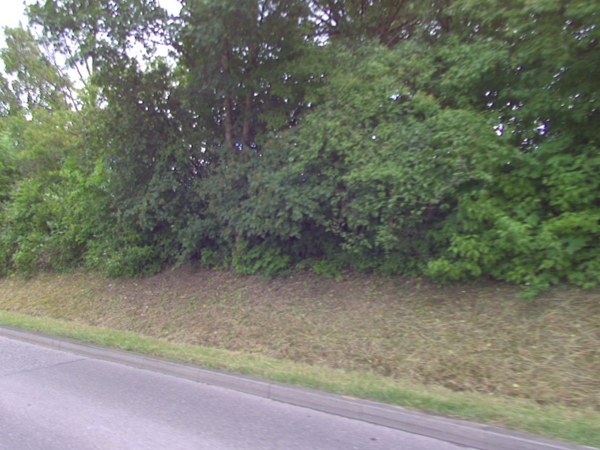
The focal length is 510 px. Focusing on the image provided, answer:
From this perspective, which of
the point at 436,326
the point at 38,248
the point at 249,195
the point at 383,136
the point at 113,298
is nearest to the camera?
the point at 436,326

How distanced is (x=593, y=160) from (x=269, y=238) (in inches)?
183

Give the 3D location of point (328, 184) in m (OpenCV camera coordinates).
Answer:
(0.37, -0.51, 6.88)

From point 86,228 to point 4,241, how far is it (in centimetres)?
430

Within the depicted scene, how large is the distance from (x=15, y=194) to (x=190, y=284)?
6984mm

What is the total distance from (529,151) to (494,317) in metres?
1.95

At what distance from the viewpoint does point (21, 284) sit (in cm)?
1288

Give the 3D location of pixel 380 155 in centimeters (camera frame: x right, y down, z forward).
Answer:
(100, -85, 666)

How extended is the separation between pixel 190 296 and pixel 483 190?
16.7ft

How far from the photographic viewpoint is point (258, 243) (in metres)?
8.95

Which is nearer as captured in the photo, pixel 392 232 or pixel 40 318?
pixel 392 232

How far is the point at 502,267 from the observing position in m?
6.58

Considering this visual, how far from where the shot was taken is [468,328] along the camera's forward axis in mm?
6155

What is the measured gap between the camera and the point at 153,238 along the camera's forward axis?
10.4m

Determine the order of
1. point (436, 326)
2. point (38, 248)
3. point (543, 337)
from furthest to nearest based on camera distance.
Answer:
point (38, 248) > point (436, 326) > point (543, 337)

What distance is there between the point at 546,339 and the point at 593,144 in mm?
2449

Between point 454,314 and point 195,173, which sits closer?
point 454,314

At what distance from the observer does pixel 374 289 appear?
7432mm

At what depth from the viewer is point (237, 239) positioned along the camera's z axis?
9.19 m

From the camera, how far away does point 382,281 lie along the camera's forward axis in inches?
295

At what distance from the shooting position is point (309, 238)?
8180 millimetres

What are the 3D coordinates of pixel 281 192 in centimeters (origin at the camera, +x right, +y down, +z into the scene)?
(-28, -45, 721)

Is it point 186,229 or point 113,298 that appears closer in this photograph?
point 186,229
